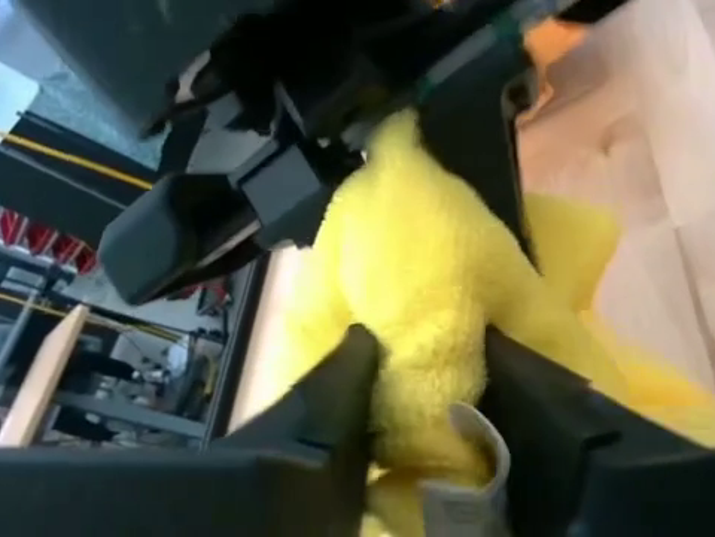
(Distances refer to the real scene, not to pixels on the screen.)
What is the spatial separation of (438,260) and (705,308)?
0.204 meters

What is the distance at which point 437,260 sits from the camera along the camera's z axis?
97 mm

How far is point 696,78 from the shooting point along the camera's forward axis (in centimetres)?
28.3

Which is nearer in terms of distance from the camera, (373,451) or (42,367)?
(373,451)

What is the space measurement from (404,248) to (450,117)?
42 millimetres

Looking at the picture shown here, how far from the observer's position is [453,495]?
81mm

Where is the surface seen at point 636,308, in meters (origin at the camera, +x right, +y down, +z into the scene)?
(0.152, 0.021, 0.254)

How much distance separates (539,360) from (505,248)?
3.0 cm

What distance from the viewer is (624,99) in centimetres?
32.0

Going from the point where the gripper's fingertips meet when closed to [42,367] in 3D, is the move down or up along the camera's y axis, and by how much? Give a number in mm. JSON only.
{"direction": "down", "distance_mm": 360}

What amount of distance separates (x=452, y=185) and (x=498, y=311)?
0.098ft

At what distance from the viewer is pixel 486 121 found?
0.119m

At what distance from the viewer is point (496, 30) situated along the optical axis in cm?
12.0

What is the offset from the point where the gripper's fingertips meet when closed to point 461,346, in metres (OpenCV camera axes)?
(0.004, -0.005, -0.017)

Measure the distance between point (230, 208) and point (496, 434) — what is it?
0.363 feet

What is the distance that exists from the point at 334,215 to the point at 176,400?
2824mm

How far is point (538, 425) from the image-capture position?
2.86 inches

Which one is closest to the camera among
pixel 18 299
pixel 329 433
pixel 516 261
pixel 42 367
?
pixel 329 433

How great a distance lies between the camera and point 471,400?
8.8 cm

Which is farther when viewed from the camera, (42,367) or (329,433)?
(42,367)

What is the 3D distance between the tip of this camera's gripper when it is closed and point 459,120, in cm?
6.0

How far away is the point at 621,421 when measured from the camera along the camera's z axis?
0.062 meters

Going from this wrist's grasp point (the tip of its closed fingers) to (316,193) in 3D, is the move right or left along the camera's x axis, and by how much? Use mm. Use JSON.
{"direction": "left", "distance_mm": 27}

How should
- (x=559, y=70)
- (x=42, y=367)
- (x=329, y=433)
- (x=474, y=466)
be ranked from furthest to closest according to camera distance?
(x=42, y=367) → (x=559, y=70) → (x=474, y=466) → (x=329, y=433)

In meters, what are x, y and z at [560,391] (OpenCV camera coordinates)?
(0.031, 0.019, 0.072)

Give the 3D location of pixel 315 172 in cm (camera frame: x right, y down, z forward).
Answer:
(-1.1, -2.6, 13.2)

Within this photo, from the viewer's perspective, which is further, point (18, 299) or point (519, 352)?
point (18, 299)
